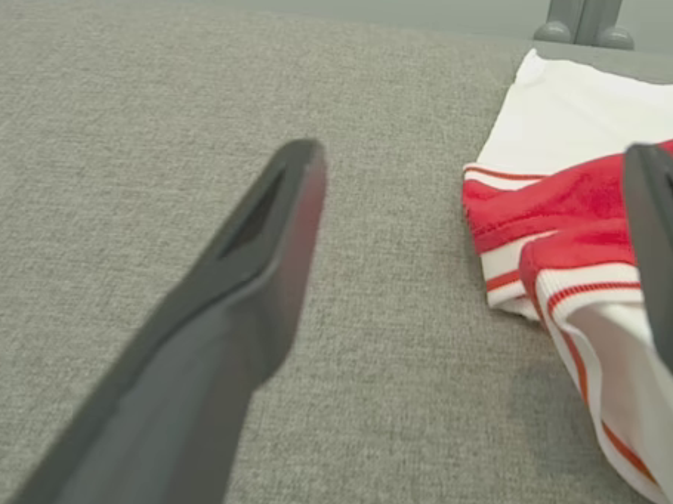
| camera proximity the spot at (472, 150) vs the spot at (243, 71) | spot at (472, 150) |
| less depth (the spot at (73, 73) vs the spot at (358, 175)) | spot at (358, 175) |
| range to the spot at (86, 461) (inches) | 2.7 |
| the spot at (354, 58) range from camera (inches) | 13.9 |
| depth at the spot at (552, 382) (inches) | 8.3 |
